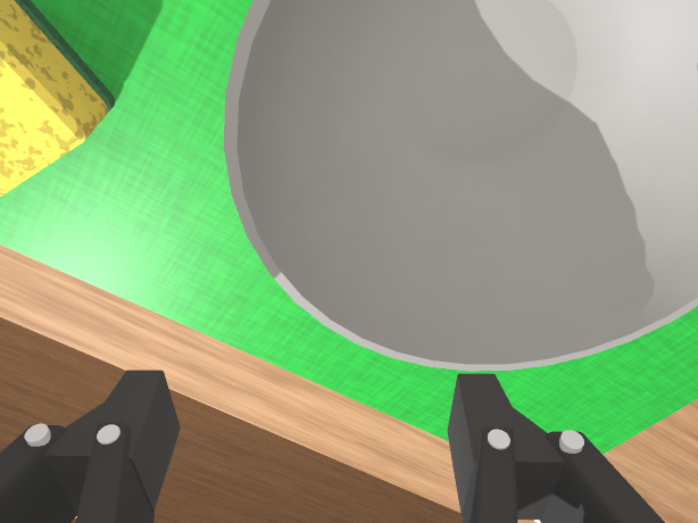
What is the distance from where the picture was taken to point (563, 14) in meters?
0.159

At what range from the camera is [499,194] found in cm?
19.3

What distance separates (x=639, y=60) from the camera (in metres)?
0.162

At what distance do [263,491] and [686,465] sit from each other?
2.010 meters

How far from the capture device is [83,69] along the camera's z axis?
6.58 inches

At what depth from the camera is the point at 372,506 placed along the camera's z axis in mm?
2169

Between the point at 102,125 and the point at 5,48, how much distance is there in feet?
0.143

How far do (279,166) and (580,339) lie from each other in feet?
0.347

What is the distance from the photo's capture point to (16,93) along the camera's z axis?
147 mm

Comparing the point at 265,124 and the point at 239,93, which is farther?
the point at 265,124

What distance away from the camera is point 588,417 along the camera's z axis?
28.4 cm

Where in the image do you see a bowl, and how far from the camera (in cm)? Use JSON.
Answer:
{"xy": [476, 165], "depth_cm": 18.9}

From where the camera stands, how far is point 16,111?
0.150 meters

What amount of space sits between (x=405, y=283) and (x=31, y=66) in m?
0.126

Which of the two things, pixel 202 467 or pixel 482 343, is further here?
pixel 202 467

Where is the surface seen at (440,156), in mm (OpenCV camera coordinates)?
(31, -36, 187)

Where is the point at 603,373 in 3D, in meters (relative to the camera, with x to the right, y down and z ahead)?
(0.122, 0.054, 0.263)

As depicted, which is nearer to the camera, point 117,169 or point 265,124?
point 265,124
